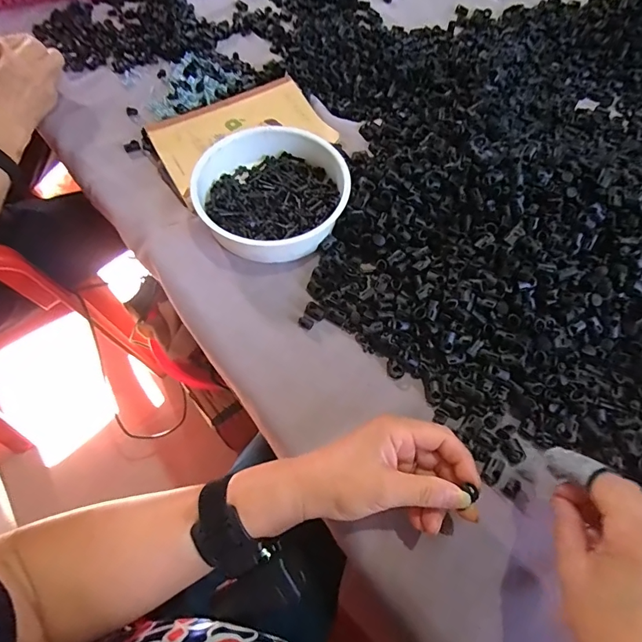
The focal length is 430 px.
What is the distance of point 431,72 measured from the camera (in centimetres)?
57.0

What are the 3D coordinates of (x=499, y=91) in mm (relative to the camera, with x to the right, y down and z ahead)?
(214, -275, 513)

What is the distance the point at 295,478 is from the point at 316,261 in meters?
0.230

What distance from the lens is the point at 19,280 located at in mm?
567

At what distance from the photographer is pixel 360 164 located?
0.487 m

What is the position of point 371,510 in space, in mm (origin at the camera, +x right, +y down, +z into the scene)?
(35, 131, 296)

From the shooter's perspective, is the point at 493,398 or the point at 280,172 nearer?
the point at 493,398

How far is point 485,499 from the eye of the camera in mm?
352

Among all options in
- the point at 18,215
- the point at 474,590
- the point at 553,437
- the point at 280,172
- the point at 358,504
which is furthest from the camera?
the point at 18,215

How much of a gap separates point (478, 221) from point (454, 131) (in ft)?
0.401

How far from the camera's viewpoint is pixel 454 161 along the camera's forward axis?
17.32 inches

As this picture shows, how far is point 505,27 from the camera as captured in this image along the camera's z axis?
2.102 feet

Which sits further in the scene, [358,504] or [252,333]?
[252,333]

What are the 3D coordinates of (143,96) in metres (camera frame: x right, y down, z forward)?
(-0.244, -0.308, 0.586)

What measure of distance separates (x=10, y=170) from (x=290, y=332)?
40.1cm

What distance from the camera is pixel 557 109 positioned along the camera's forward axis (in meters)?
0.549

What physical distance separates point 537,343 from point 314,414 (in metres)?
0.212

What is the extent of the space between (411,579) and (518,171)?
1.274ft

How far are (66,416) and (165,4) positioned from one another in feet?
2.496

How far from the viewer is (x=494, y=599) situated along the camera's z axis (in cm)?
32.3

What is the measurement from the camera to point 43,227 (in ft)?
2.109

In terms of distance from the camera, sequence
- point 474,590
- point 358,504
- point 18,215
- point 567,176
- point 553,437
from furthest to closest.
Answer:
point 18,215 > point 567,176 > point 553,437 > point 474,590 > point 358,504

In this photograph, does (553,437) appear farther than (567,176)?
No
